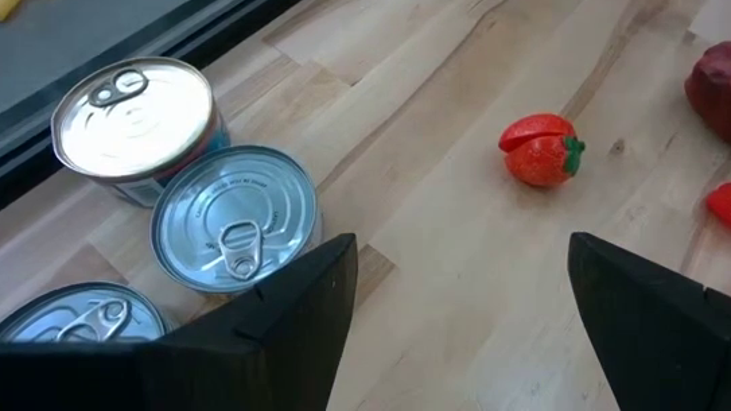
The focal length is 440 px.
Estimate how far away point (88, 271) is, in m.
0.24
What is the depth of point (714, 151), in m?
0.31
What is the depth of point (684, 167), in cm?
30.2
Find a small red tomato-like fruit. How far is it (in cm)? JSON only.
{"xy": [537, 125], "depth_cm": 26.6}
